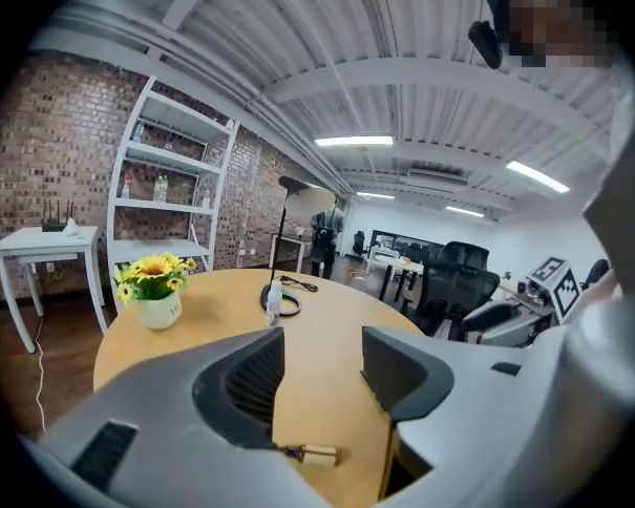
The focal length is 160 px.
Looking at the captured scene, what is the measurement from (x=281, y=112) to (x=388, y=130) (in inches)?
72.95

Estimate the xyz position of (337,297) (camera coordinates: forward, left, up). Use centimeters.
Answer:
(73.6, -9.4, -20.8)

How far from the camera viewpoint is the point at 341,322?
0.53 metres

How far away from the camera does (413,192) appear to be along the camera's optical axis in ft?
14.70

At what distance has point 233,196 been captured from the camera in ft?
7.22

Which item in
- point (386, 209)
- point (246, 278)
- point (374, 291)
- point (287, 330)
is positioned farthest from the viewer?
point (386, 209)

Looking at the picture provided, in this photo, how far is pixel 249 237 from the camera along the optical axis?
2.69 m

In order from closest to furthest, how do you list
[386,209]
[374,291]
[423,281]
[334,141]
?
[423,281] < [334,141] < [374,291] < [386,209]

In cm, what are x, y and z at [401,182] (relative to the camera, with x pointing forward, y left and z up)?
(389.3, -236.9, 202.2)

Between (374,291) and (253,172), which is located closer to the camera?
(253,172)

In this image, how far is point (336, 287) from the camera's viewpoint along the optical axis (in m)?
0.86

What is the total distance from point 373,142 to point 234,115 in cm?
206.3

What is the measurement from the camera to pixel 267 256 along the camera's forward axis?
3.19 m

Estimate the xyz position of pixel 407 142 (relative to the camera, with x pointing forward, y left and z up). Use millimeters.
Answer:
(2314, -1685, 2084)

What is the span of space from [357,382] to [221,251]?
8.347 feet

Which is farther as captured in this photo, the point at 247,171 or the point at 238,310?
the point at 247,171

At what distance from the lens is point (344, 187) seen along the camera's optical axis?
16.014 feet

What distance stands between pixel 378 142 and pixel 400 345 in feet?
8.18

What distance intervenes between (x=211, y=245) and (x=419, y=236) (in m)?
5.38

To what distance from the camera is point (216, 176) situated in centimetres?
186.6

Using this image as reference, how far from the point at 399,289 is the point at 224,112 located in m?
3.98

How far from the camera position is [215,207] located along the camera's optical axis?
1438 millimetres

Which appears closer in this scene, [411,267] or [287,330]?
[287,330]
